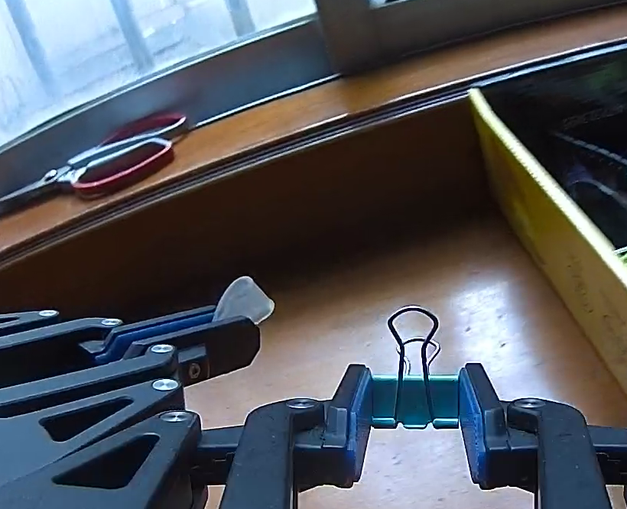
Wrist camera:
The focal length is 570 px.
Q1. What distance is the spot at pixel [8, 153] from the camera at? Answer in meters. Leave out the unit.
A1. 0.514

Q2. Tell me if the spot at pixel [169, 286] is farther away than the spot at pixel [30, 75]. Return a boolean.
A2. False

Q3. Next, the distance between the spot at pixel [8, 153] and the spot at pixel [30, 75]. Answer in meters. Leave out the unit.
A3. 0.117

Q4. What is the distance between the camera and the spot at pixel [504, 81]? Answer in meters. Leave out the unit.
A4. 0.360

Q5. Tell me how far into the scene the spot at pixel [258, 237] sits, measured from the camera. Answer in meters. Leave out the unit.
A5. 0.421

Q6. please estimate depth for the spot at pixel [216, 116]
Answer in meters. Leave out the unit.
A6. 0.475

